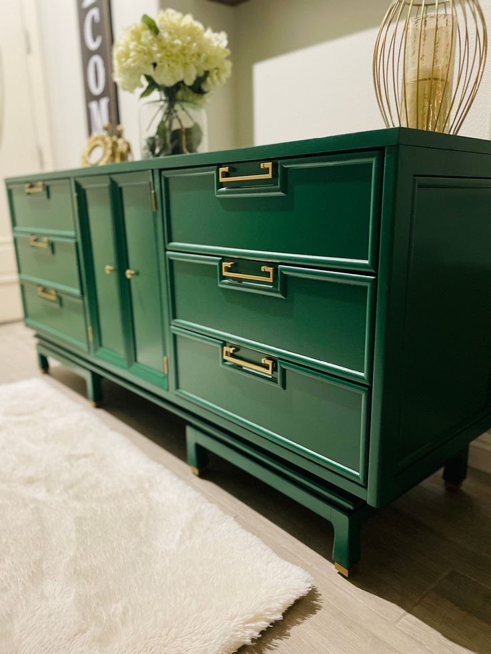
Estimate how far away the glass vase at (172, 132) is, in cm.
160.2
